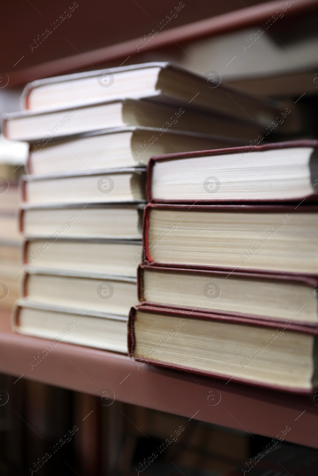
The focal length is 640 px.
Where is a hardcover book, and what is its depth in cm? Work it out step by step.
Location: (147, 89)
Edge pixels: (27, 85), (281, 104)
Apparent span = sqrt((281 - 27)^2 + (104 - 85)^2) = 255 px
True span ≈ 21.0 cm
Depth = focal length * true span / apparent span = 640 * 21.0 / 255 = 52.7 cm
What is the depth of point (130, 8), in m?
0.542
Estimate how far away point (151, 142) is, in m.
0.504
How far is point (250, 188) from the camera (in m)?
0.429
